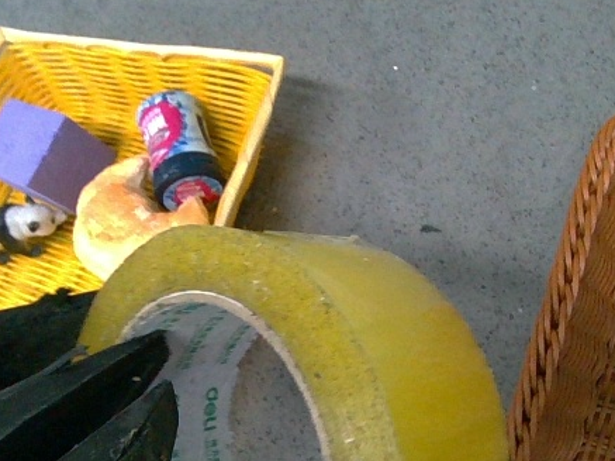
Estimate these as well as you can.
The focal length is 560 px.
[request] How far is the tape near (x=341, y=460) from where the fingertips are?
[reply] The fingertips are 1.6 cm from the tape near (x=341, y=460).
